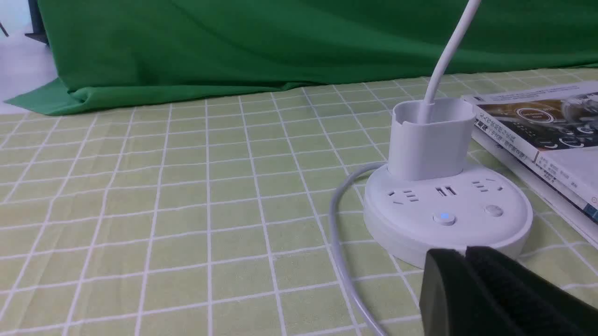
- depth to the surface at x=331, y=27: 60.5 centimeters
- further back: the surface at x=492, y=25 or the surface at x=7, y=278: The surface at x=492, y=25
- depth reading for the surface at x=279, y=220: 37.6 centimeters
- distance camera to the surface at x=489, y=139: 45.0 centimeters
- the surface at x=485, y=168 camera depth: 38.4 centimeters
- the surface at x=81, y=237 depth estimate: 36.2 centimeters
- the surface at x=485, y=168 to the surface at x=492, y=25 dist: 35.3 centimeters
